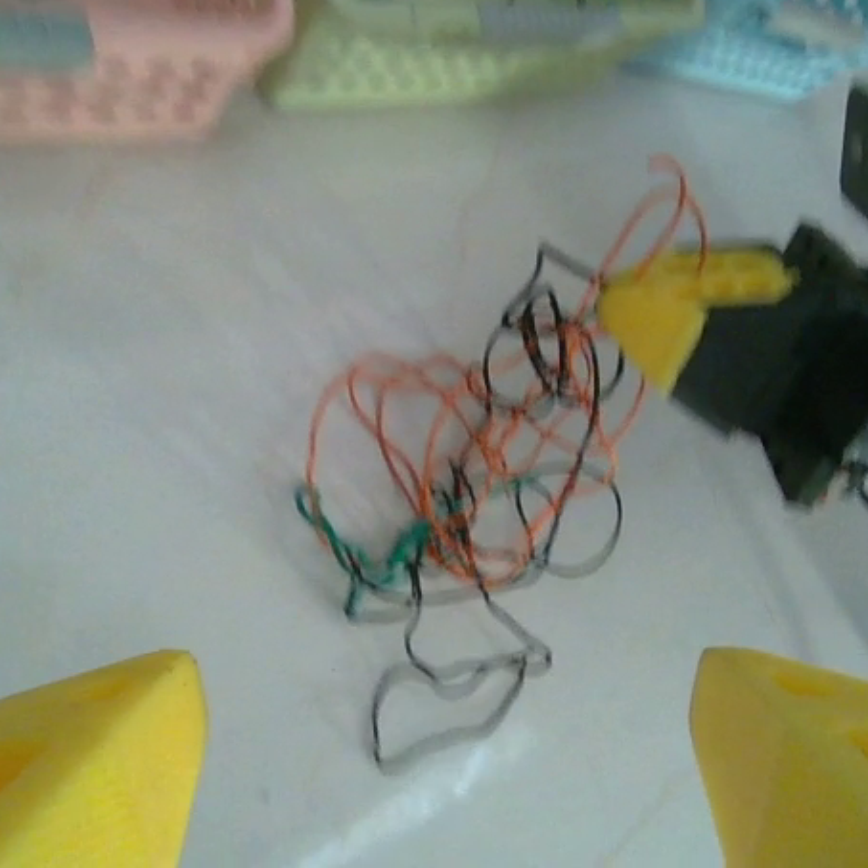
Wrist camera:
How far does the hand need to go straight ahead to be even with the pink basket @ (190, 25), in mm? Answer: 182 mm
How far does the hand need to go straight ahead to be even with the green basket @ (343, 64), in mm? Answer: 264 mm
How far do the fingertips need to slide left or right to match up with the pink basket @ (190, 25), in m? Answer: Left 0.077 m
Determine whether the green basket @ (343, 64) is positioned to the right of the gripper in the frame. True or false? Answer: False
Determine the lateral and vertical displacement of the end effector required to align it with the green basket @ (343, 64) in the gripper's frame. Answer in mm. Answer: Left 41 mm, then up 66 mm
